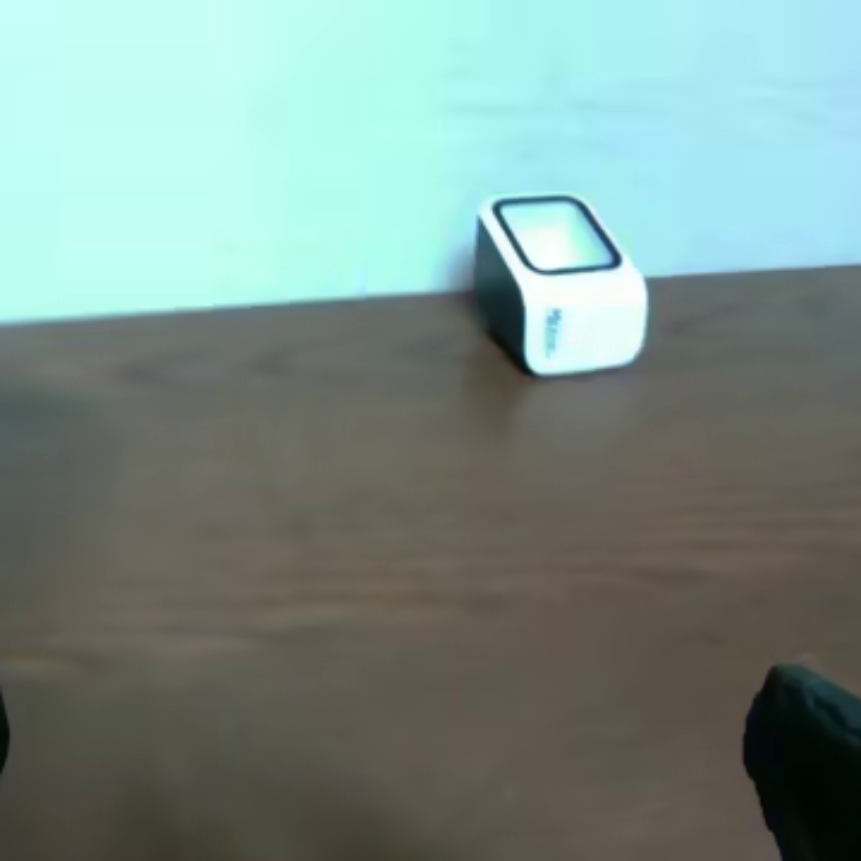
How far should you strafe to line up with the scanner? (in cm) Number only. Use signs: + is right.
11.6

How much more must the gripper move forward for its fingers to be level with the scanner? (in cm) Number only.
40.1

